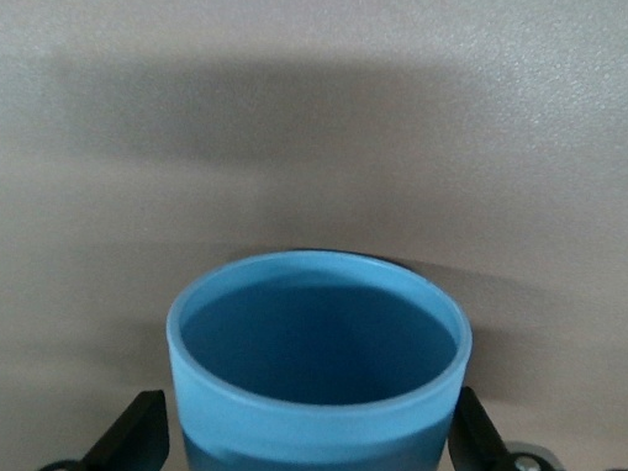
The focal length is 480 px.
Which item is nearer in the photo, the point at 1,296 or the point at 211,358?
the point at 211,358

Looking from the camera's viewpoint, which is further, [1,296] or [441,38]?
[1,296]

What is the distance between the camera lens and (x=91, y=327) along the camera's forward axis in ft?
0.625

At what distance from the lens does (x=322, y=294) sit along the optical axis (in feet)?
0.544

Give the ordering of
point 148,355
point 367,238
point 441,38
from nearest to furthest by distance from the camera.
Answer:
1. point 441,38
2. point 367,238
3. point 148,355

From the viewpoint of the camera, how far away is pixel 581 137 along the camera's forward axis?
139 millimetres

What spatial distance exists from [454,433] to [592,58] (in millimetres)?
116

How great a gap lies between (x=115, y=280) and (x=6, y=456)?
4.21 inches

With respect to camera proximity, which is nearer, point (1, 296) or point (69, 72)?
point (69, 72)

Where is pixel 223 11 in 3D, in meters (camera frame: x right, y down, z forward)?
(-0.028, -0.070, 0.148)

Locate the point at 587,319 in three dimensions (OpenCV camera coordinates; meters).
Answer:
(0.091, 0.028, 0.153)

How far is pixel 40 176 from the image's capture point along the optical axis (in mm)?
176

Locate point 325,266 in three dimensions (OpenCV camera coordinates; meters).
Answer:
(0.004, 0.011, 0.162)

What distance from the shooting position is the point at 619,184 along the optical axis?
140 mm

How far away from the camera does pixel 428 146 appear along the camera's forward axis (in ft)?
0.485

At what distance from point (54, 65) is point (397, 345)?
149 millimetres

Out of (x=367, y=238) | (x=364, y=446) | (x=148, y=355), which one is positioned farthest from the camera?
(x=148, y=355)

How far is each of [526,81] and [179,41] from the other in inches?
4.27

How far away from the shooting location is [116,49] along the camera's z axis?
158 mm

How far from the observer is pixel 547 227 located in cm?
14.8

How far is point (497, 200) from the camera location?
0.148 metres

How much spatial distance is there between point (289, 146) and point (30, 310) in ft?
0.410

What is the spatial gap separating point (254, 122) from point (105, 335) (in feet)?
0.340
